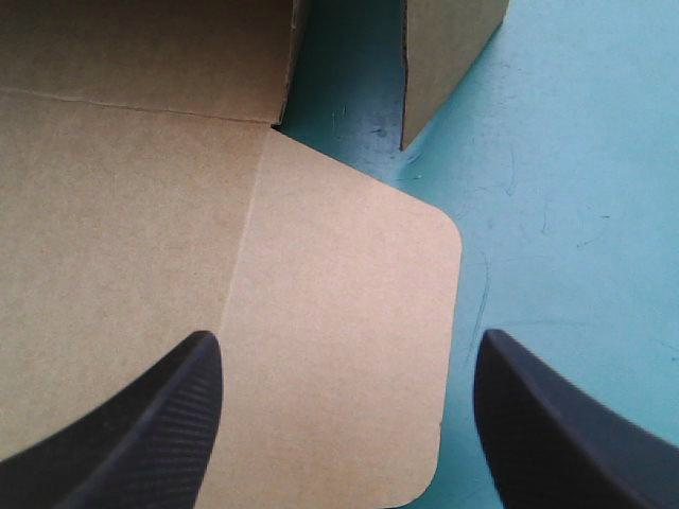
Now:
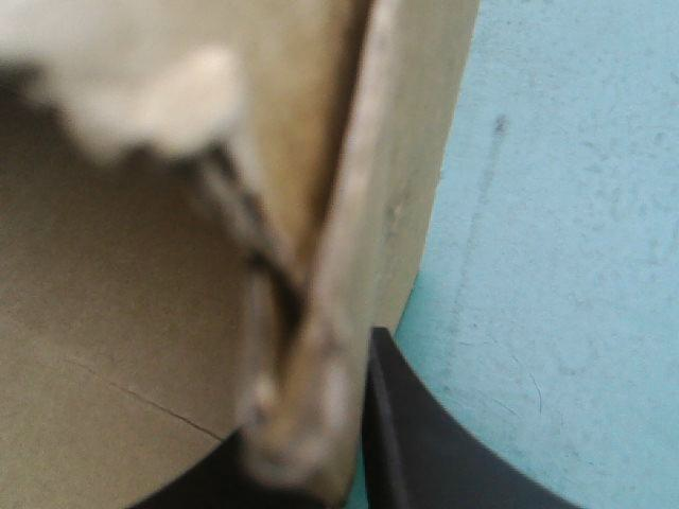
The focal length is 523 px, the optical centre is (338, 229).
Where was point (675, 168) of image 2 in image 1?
out of view
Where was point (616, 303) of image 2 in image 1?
out of view
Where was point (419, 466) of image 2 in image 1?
on the gripper
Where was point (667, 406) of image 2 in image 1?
[575, 22]
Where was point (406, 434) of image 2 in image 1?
on the gripper
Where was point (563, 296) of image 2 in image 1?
out of view
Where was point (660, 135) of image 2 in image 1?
out of view
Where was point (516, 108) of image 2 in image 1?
out of view
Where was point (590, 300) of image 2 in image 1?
out of view
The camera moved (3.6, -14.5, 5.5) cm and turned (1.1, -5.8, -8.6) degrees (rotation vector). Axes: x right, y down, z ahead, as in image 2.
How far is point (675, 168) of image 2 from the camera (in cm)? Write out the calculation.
Match in image 1: out of view, so can't triangulate
Depth ≈ 23.0 cm
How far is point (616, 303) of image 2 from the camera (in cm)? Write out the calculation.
Match in image 1: out of view, so can't triangulate
Depth ≈ 21.4 cm
